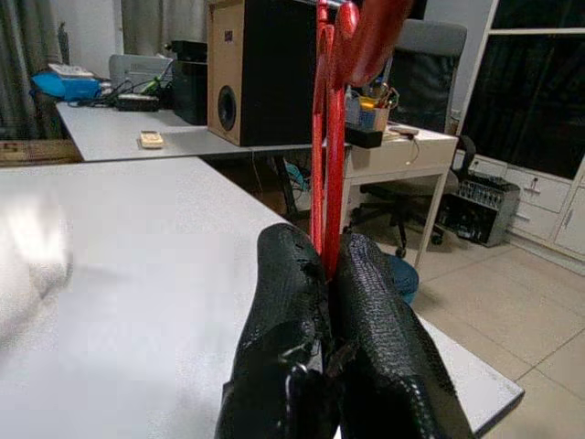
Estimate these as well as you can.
Out of the point at 217,332 and the wooden speaker @ 244,74, which one is the farther away? the wooden speaker @ 244,74
What's the camera depth reading for the point at 101,251? Roughly is fine. ~410 mm
Let me know the depth of the point at 179,287. Roughly is fine. ~366 mm
How far off is the point at 176,207 from whoever took this picture? Roughly is fine. ~550 mm
I need to know: is the point at 47,329 over 100 mm from the camera? yes
